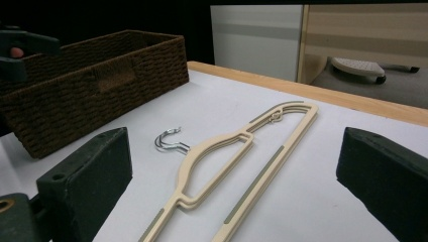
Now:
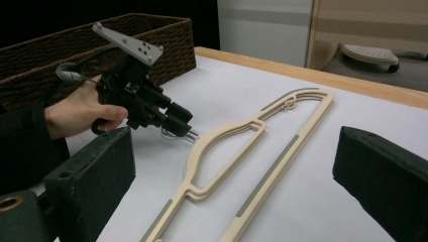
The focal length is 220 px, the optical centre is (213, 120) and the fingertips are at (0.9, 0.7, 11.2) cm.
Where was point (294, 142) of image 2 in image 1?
[279, 153]
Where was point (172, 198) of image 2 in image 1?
[164, 207]
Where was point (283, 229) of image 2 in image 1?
[268, 234]
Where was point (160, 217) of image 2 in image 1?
[152, 225]
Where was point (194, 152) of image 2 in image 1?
[186, 163]
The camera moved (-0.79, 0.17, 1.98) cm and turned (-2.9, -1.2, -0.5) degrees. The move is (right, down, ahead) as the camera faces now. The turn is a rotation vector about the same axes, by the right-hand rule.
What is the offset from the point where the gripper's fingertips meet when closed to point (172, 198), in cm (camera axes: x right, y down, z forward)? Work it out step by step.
Match in image 1: (164, 207)
Lens distortion: small
Without the rotation = (164, 207) rotated by (2.9, 1.2, 0.5) degrees = (169, 194)
Parallax in y = 194 − 198 = -4 px, too small to triangulate
Depth ≈ 25.8 cm
Right of the camera = (x − centre x) × depth / focal length = (172 − 213) × 25.8 / 220 = -4.8 cm
Down from the camera = (y − centre y) × depth / focal length = (198 − 120) × 25.8 / 220 = 9.1 cm
Offset = (right, down, depth) − fingertips = (-4.8, 9.1, 25.8) − (0.9, 0.7, 11.2) = (-5.7, 8.4, 14.6) cm
Between the fingers? no
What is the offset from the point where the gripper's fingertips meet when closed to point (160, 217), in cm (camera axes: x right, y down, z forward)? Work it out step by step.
Match in image 1: (152, 225)
Lens distortion: small
Without the rotation = (152, 225) rotated by (2.9, 1.2, 0.5) degrees = (157, 211)
Parallax in y = 211 − 217 = -6 px, too small to triangulate
Depth ≈ 24.0 cm
Right of the camera = (x − centre x) × depth / focal length = (160 − 213) × 24.0 / 220 = -5.8 cm
Down from the camera = (y − centre y) × depth / focal length = (217 − 120) × 24.0 / 220 = 10.6 cm
Offset = (right, down, depth) − fingertips = (-5.8, 10.6, 24.0) − (0.9, 0.7, 11.2) = (-6.7, 9.9, 12.8) cm
Between the fingers? no
